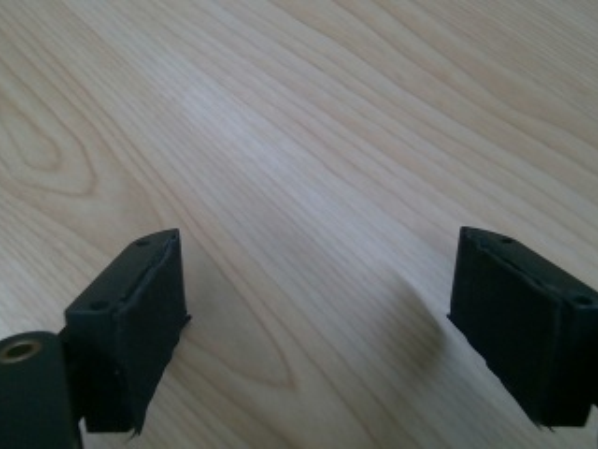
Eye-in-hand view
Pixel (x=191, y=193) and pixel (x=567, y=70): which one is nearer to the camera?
pixel (x=191, y=193)
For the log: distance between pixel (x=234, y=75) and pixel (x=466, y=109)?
about 8.2 centimeters
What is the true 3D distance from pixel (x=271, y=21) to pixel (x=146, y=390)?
about 13.6 centimeters
